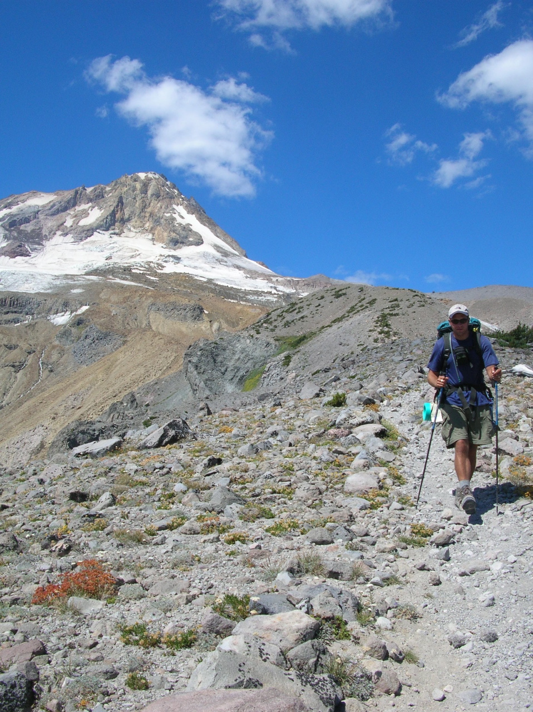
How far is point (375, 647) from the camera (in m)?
3.424
